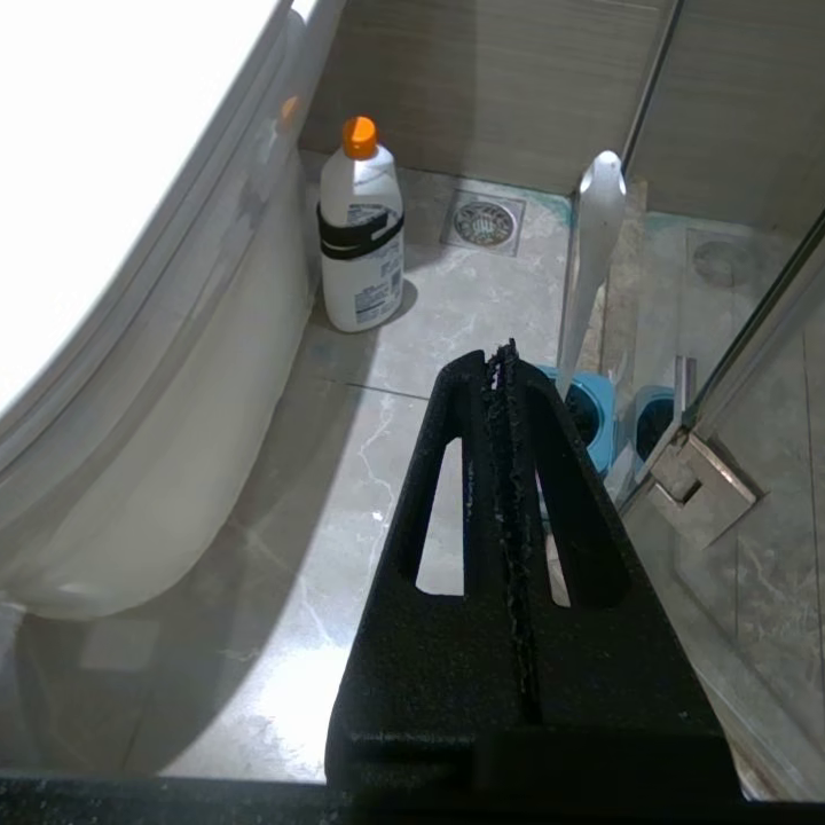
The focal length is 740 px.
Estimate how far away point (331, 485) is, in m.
0.749
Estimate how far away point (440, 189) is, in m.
0.958
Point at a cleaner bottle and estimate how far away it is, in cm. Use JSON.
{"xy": [360, 236], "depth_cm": 71.3}
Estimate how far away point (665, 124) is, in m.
0.806
